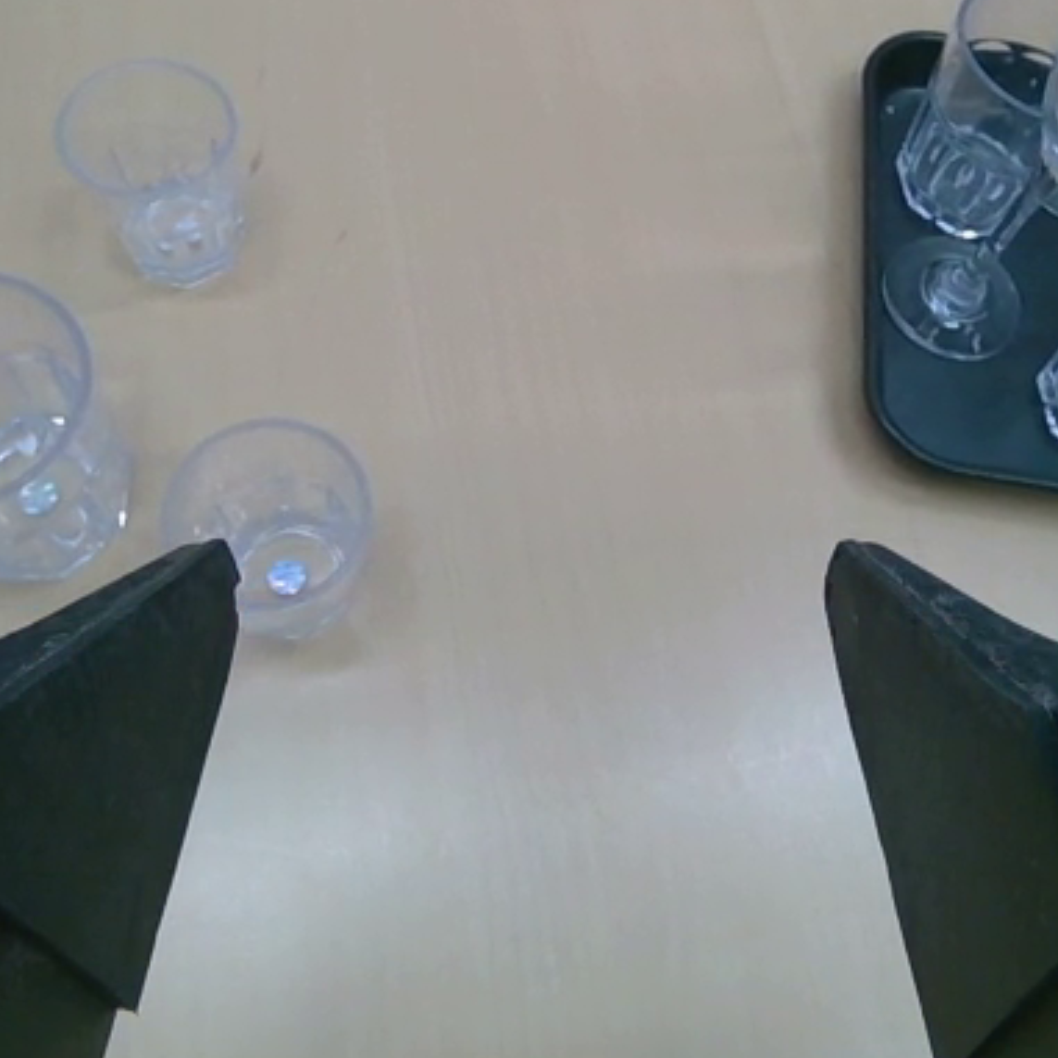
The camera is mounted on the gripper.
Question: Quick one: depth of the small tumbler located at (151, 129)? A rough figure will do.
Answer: About 18 in.

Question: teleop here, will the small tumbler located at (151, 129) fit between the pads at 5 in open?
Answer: Yes.

